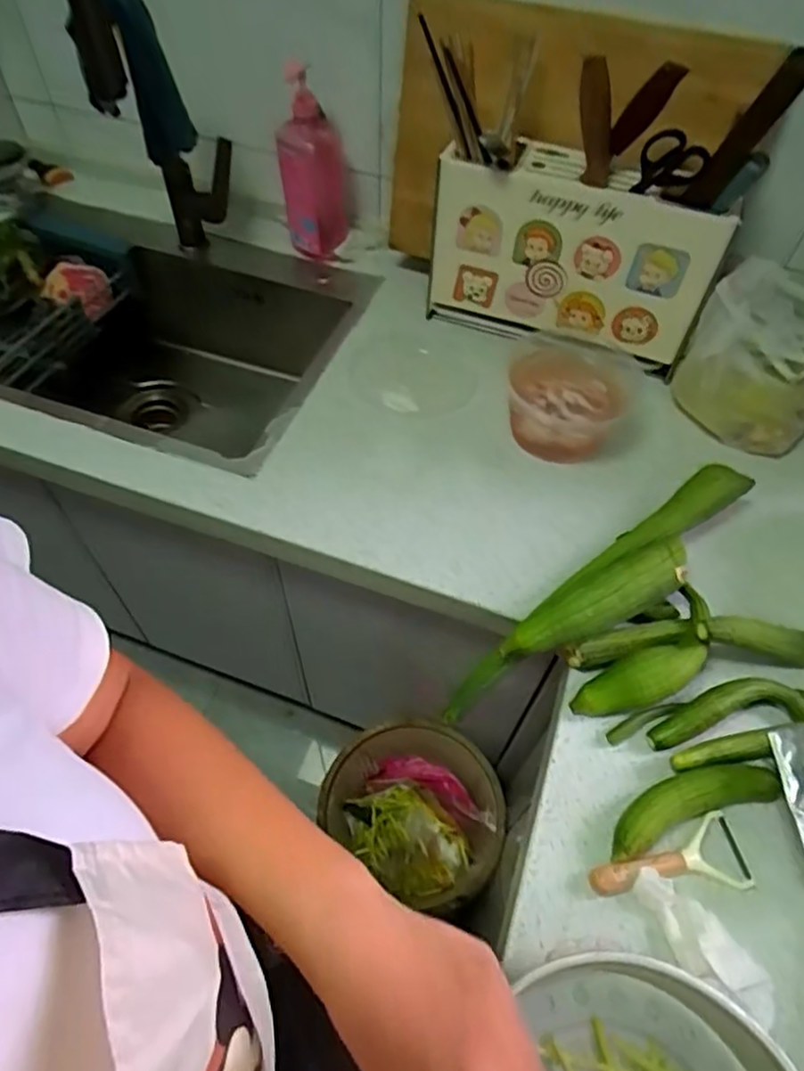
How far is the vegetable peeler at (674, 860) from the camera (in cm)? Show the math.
Endpoints: (594, 891), (730, 826)
True size ≈ 12.7 cm
Size in pixels = √((730 − 594)² + (891 − 826)²) = 151 px
Focal length ≈ 650 px
Distance = focal length × true size / size in pixels = 650 × 12.7 / 151 = 54.7 cm
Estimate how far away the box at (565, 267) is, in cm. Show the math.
Endpoints: (435, 184), (726, 252)
True size ≈ 39.4 cm
Size in pixels = √((726 − 435)² + (252 − 184)²) = 299 px
Distance = focal length × true size / size in pixels = 650 × 39.4 / 299 = 85.7 cm
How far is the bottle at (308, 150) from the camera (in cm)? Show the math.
Endpoints: (296, 62), (326, 259)
True size ≈ 30.0 cm
Size in pixels = √((326 − 296)² + (259 − 62)²) = 199 px
Distance = focal length × true size / size in pixels = 650 × 30.0 / 199 = 98.0 cm
